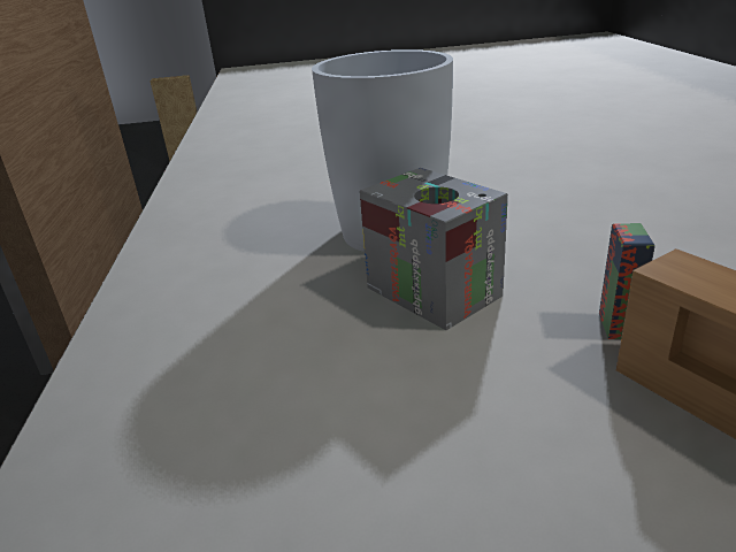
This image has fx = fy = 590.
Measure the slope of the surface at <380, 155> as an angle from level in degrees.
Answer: 87
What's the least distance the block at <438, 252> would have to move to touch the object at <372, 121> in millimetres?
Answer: 8
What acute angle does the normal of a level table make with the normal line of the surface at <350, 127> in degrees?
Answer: 88
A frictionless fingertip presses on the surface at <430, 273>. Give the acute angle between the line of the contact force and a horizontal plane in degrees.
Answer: 0
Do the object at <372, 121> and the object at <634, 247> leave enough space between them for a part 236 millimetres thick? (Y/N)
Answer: N
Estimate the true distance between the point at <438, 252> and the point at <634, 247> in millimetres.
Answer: 89
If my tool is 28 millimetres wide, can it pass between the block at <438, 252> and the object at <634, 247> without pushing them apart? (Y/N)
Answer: Y
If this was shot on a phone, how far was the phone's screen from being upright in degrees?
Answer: 30
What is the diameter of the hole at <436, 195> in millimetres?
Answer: 23
